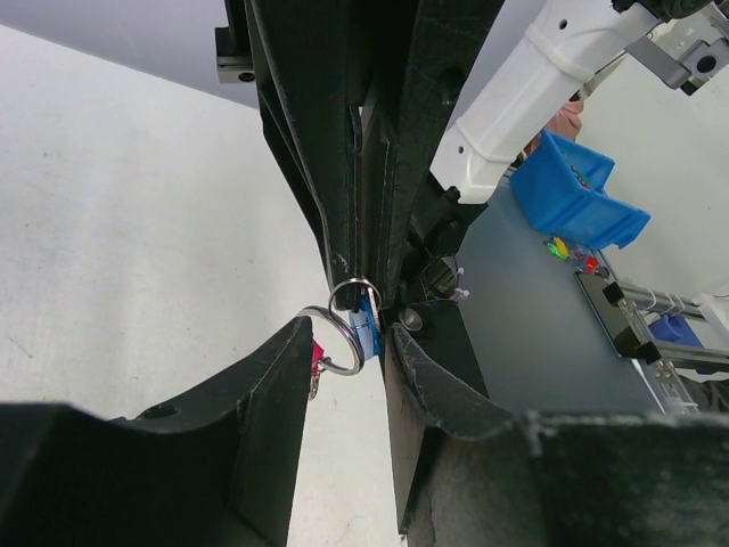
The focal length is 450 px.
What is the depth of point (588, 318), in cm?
69.6
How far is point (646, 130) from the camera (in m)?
1.938
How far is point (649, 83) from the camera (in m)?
1.920
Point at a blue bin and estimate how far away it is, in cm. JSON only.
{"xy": [571, 210], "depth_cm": 74.2}
